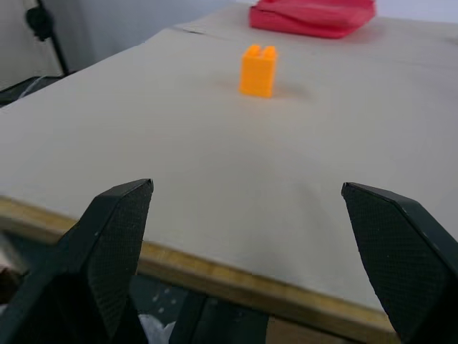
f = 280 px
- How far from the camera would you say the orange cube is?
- Roughly 10.0in.
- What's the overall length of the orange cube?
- Approximately 1.8in.
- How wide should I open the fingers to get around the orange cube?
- About 1.2in.
